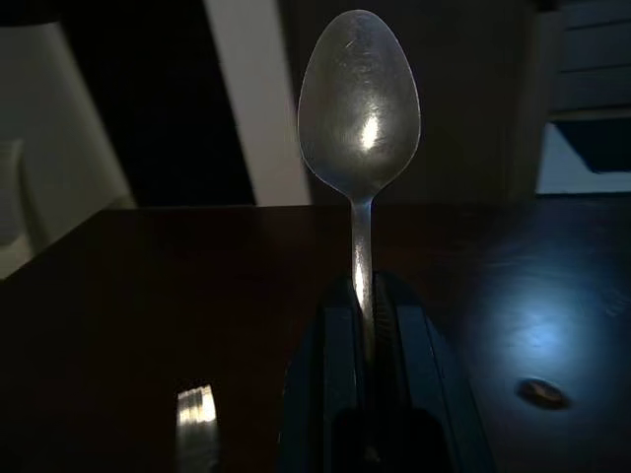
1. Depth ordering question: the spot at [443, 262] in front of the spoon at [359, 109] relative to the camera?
no
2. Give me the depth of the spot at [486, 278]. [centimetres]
~33.0 centimetres
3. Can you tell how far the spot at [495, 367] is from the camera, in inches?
~9.9 inches
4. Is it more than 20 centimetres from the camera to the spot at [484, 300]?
yes
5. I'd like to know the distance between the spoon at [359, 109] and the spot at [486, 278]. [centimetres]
~26.0 centimetres
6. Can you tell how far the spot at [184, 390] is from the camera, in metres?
~0.273 metres
